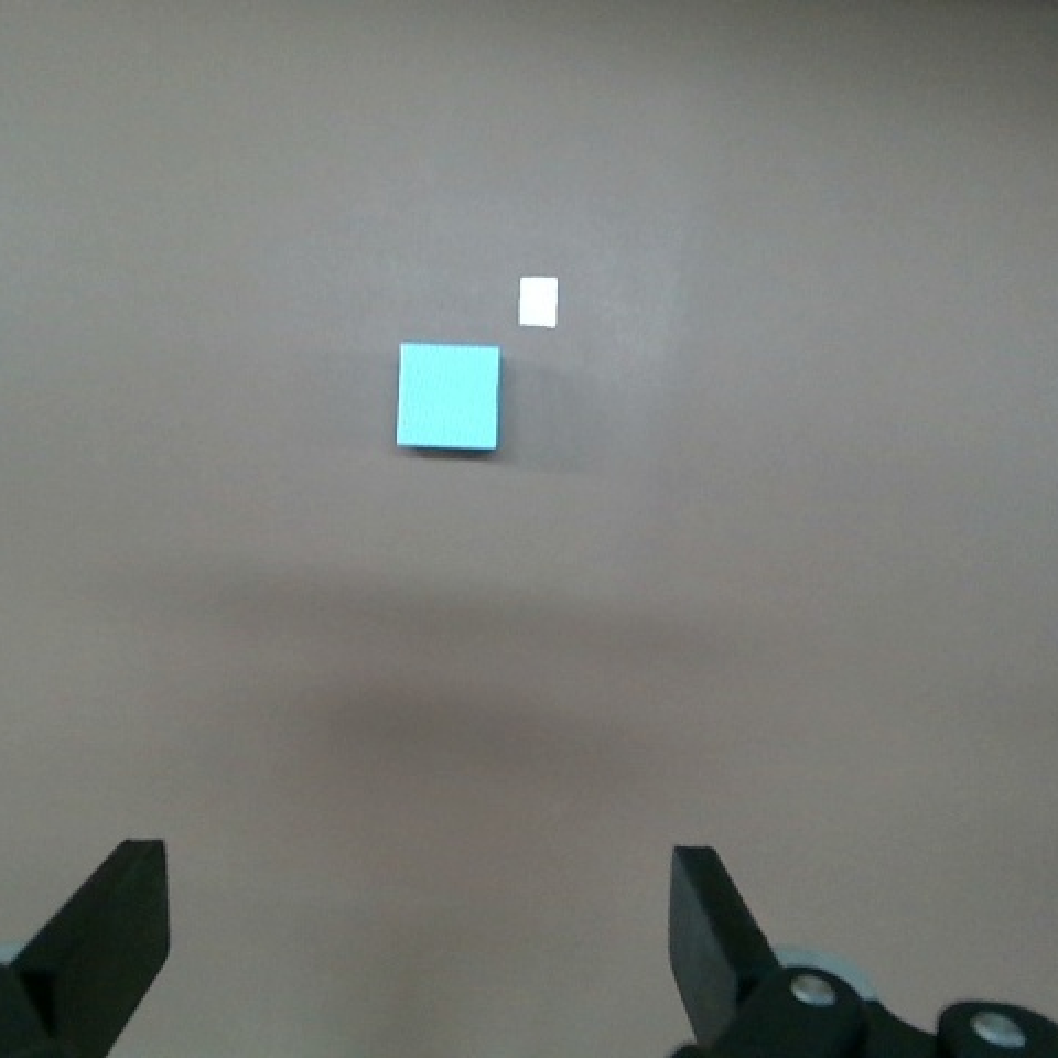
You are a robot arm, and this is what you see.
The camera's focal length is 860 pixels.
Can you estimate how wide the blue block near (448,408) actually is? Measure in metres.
Roughly 0.060m.

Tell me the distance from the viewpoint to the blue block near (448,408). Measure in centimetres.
Roughly 53.2cm.

